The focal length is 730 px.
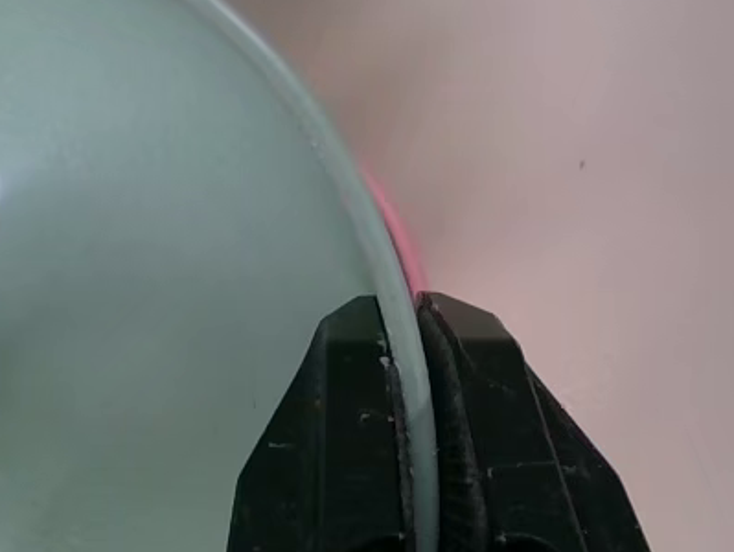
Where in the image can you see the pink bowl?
(398, 234)

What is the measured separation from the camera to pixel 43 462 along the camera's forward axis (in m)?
0.123

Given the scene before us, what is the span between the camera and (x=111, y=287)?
120 millimetres

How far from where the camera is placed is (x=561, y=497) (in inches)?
2.54

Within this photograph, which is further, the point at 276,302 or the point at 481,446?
the point at 276,302

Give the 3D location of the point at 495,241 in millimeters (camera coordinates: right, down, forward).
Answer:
(31, -8, 180)

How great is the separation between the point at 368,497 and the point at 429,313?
2.6 cm

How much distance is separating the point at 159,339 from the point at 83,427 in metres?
0.021

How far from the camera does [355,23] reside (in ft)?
0.681

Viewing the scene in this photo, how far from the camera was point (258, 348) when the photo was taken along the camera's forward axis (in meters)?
0.112

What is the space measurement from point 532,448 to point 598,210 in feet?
0.398

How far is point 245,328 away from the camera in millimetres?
112

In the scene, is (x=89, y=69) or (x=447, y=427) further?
(x=89, y=69)

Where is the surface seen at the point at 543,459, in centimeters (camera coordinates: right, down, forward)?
(1.6, 1.7, 6.7)

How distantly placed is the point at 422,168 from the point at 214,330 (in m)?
0.092

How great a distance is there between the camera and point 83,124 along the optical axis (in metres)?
0.114

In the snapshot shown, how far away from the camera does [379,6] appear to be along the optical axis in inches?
8.16

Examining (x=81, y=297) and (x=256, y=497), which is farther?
(x=81, y=297)
